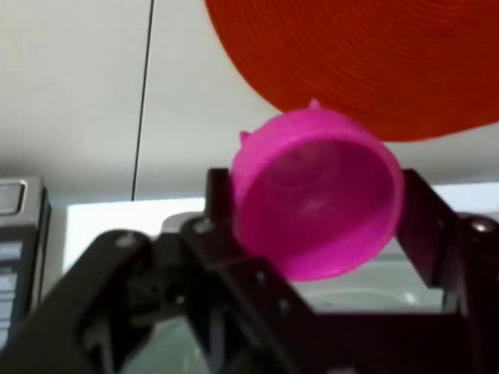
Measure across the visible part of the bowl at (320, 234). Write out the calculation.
Actual span ≈ 5.8 cm
Edge pixels: (276, 117), (351, 269)
Apparent span = √((351 - 276)² + (269 - 117)²) = 169 px
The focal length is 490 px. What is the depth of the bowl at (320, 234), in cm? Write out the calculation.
Depth = focal length · actual span / apparent span = 490 · 5.8 / 169 = 16.8 cm
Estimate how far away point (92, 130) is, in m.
0.352
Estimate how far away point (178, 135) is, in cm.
36.8
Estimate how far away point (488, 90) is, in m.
0.387
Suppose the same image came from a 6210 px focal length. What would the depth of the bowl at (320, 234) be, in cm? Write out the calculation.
Depth = focal length · actual span / apparent span = 6210 · 5.8 / 169 = 213.1 cm
